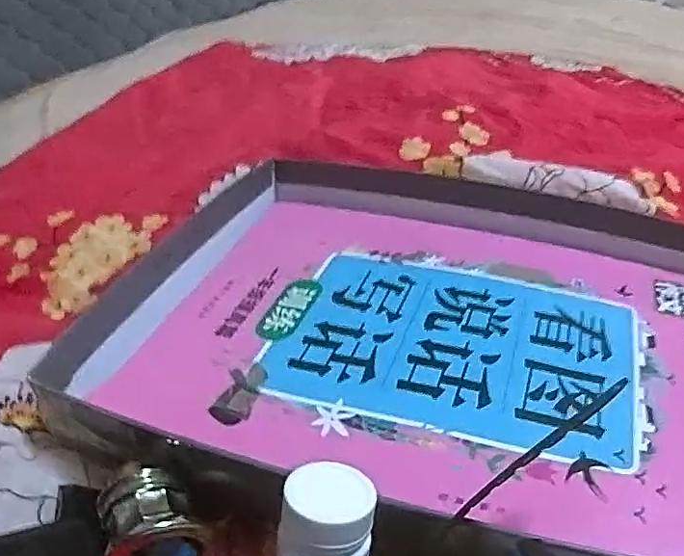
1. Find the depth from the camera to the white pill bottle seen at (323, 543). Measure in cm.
Estimated at 14.2 cm.
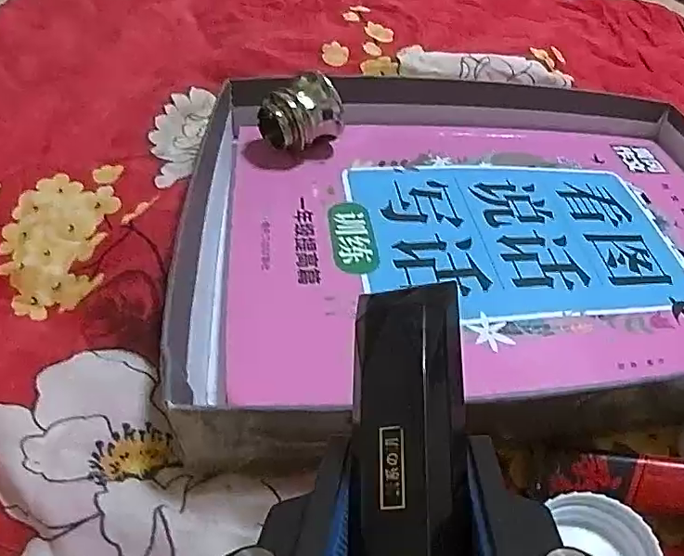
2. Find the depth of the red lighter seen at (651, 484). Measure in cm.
Estimated at 16.6 cm.
